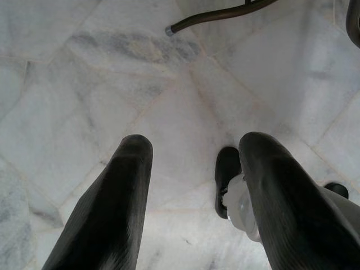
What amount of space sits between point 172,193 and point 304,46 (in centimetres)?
54.5

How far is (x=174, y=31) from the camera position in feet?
2.13

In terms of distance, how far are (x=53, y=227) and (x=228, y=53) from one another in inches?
28.19

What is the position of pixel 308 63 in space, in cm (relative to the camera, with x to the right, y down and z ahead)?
(35.2, -19.4, 63.4)

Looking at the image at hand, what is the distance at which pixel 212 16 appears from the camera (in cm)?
56.2

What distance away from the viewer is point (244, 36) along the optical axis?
2.115ft

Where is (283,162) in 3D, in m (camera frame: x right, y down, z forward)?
(0.033, 0.009, 0.074)

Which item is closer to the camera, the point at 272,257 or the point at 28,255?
the point at 272,257

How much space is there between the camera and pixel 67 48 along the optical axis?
0.69 meters

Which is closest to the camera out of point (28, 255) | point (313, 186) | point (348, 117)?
point (313, 186)

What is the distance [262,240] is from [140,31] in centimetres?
69.1

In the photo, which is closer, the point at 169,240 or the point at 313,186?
the point at 313,186

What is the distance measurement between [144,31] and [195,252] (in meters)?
0.64

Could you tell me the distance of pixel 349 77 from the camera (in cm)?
62.6

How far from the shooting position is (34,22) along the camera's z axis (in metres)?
0.70

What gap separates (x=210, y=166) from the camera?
2.126ft

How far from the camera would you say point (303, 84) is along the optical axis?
634 mm
